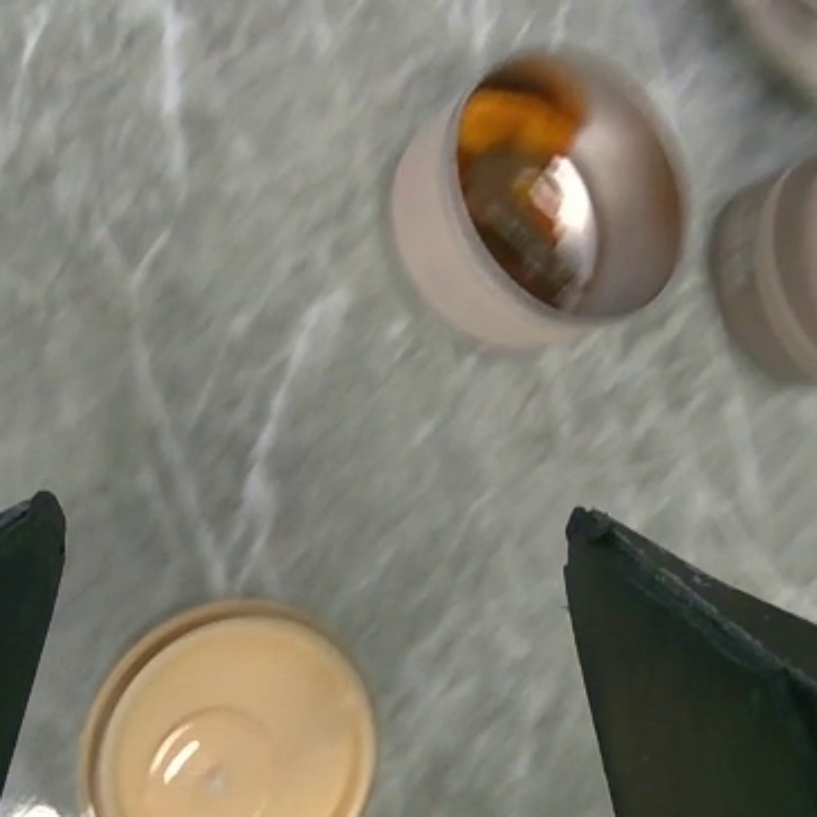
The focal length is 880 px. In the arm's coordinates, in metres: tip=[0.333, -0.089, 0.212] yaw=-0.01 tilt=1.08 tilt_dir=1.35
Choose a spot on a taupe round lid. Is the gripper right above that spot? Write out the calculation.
Taupe round lid: at (227, 750)
Where the gripper would land: (144, 542)
Error right in the image ≈ 0.033 m
Error up in the image ≈ -0.077 m
Image right, in the arm's axes = (cos(yaw), sin(yaw)) = (cos(-0.01), sin(-0.01)) = (1.000, -0.010)
Image up, in the arm's axes = (-sin(yaw), cos(yaw)) = (0.010, 1.000)
Move = error right × image right + error up × image up = 0.033 × (1.000, -0.010) + (-0.077) × (0.010, 1.000) = (0.032, -0.077) m
Goal = tip + move = (0.333, -0.089) + (0.032, -0.077) = (0.365, -0.166) m
Length of the move = √(0.032² + (-0.077)²) = 0.083 m
Lined up (within 0.02 m)? 0.083 ≥ 0.02, so no
